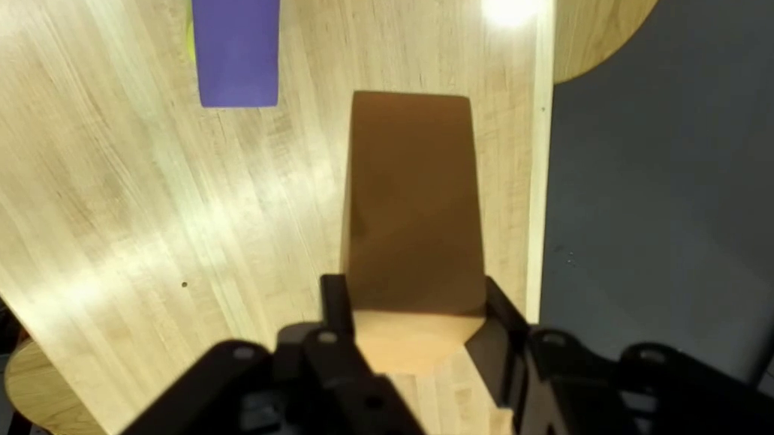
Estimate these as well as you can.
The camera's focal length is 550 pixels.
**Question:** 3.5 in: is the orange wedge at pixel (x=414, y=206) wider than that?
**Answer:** Nope

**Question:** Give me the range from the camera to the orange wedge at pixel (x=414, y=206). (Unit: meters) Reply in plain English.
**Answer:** Measured from the camera, the orange wedge at pixel (x=414, y=206) is 0.163 m away.

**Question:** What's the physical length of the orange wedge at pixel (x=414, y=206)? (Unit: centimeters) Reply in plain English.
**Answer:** The physical length of the orange wedge at pixel (x=414, y=206) comes to roughly 9.3 cm.

